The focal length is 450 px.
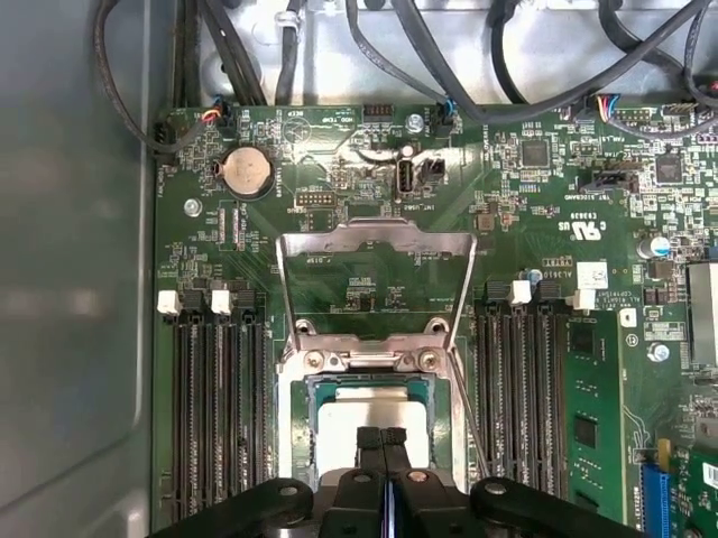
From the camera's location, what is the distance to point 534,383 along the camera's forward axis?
181mm

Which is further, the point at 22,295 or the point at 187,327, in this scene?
the point at 187,327

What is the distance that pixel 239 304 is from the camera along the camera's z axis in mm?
171

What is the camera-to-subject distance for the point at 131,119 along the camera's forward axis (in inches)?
6.29

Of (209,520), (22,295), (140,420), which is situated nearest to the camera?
(209,520)

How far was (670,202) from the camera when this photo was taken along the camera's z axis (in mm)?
189

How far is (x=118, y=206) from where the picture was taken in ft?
0.54

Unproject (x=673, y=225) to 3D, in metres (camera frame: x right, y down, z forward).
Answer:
(0.136, -0.021, 0.188)

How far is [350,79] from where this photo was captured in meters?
0.21

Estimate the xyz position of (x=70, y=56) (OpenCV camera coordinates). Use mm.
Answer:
(-88, -67, 135)

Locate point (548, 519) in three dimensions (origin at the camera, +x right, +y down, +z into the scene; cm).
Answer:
(4.1, 5.3, 9.5)

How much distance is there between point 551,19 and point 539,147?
0.07 meters

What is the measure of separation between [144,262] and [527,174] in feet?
0.54

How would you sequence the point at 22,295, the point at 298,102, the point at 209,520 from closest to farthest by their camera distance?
the point at 209,520 < the point at 22,295 < the point at 298,102

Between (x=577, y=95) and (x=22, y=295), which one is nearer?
(x=22, y=295)

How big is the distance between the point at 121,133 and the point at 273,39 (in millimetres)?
89

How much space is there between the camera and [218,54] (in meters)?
0.21

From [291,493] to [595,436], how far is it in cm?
11.6

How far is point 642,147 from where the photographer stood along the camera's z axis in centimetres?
19.1

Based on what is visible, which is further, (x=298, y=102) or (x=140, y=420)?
(x=298, y=102)

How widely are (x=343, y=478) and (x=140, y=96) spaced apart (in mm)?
165

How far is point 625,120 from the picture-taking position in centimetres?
19.2

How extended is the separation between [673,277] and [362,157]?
0.464ft
